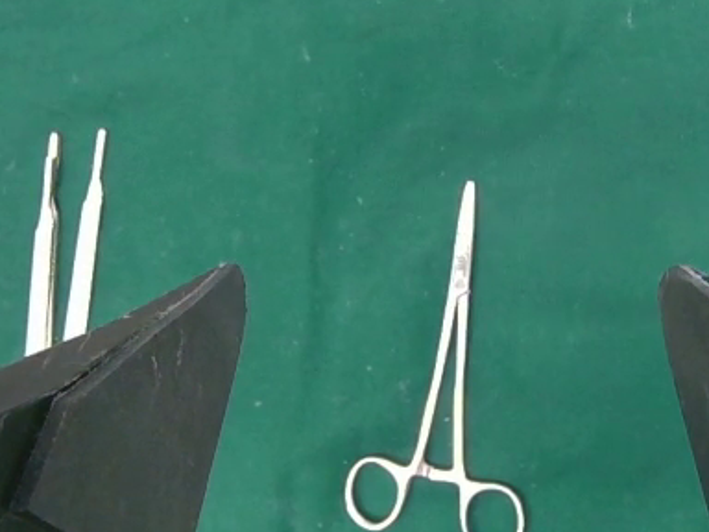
**Question:** what is distance of the scissor-like instrument @ 403,473 to the camera
A) 0.66 m
B) 0.19 m
C) 0.43 m
D) 0.28 m
**Answer:** D

**Question:** Relative to my fingertips, how far to the side is the scissor-like instrument @ 403,473 (meters)? No need to be exact.
**Answer:** left by 0.02 m

